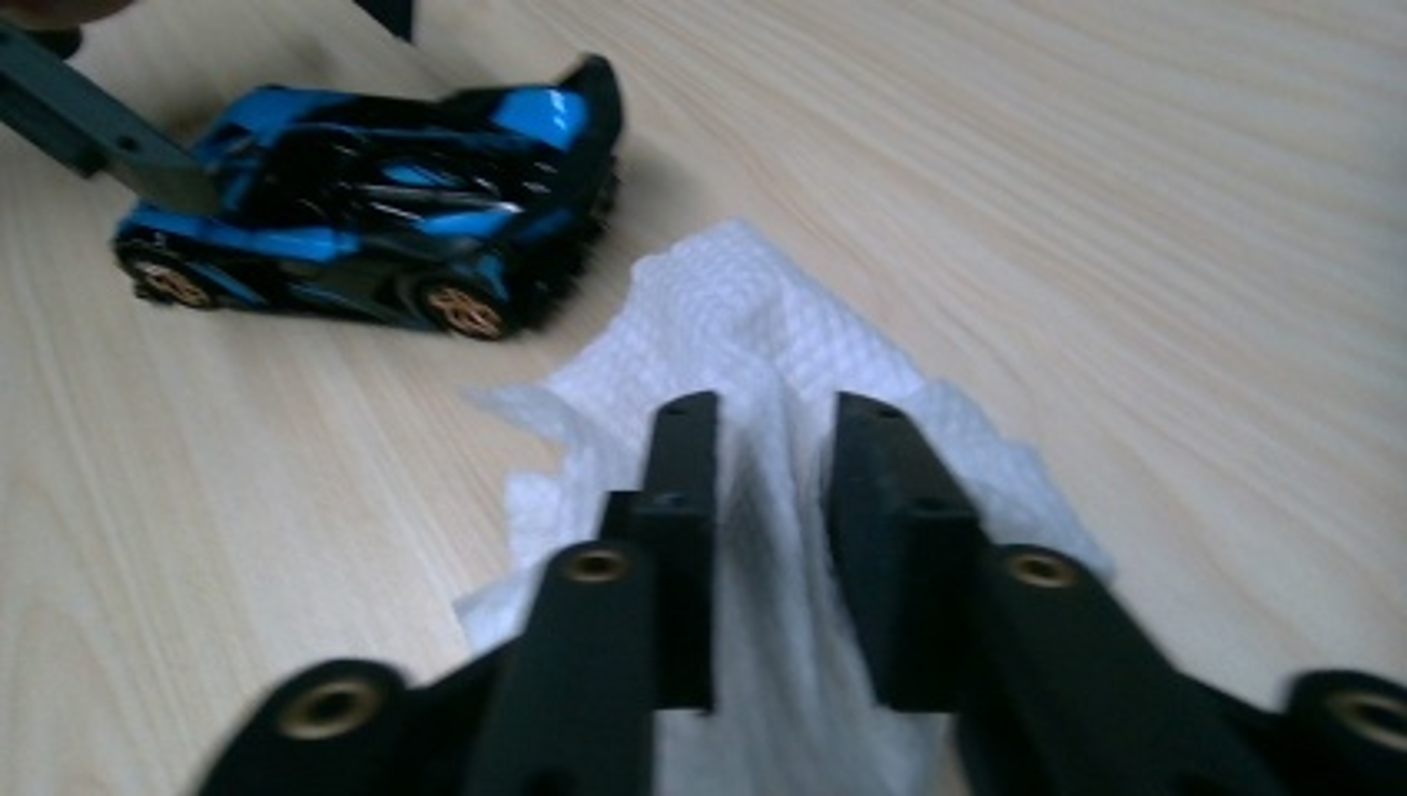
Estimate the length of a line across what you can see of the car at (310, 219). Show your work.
True span ≈ 12.8 cm
Opposite edges: (113, 238), (612, 192)
Span in pixels = √((612 − 113)² + (238 − 192)²) = 501 px
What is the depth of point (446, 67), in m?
0.247
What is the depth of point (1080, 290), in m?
0.158
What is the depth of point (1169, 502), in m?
0.130
